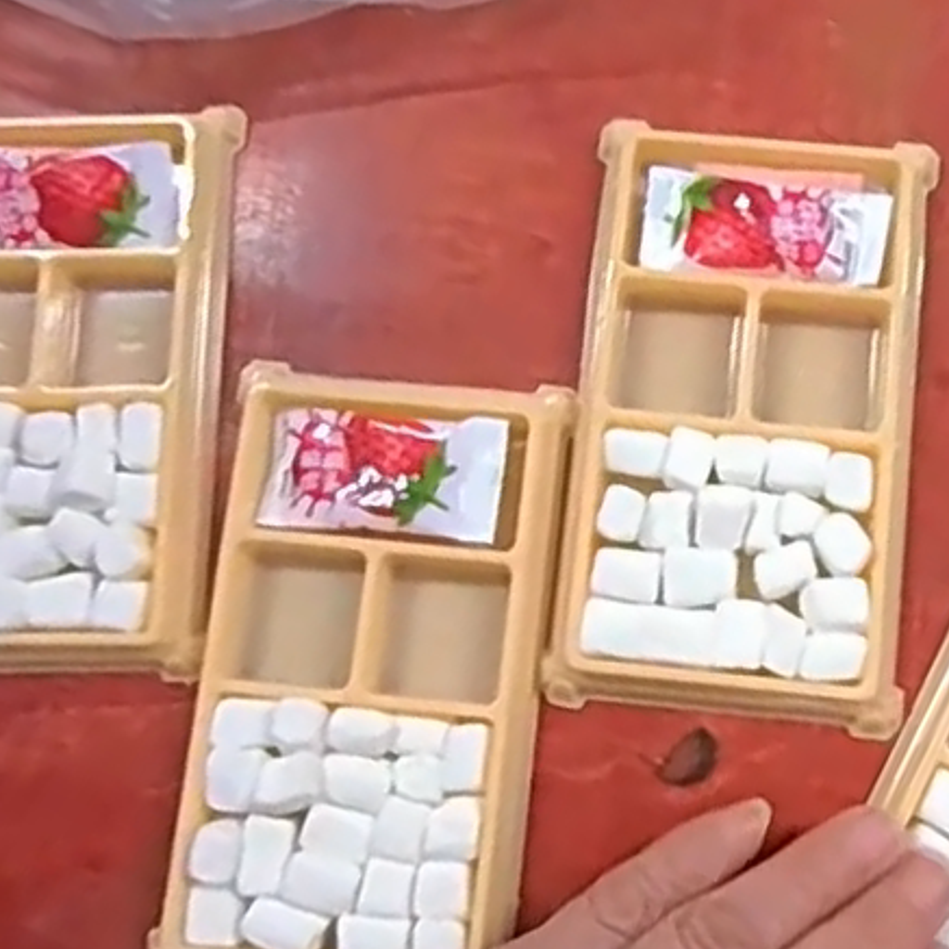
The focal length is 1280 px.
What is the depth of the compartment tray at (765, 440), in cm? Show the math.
Endpoints: (769, 140), (721, 712)
Real span ~ 13.2 cm
Span in the image = sqrt((769 - 721)**2 + (712 - 140)**2) = 574 px
Distance from the camera = focal length * real span / span in the image = 1280 * 13.2 / 574 = 29.4 cm
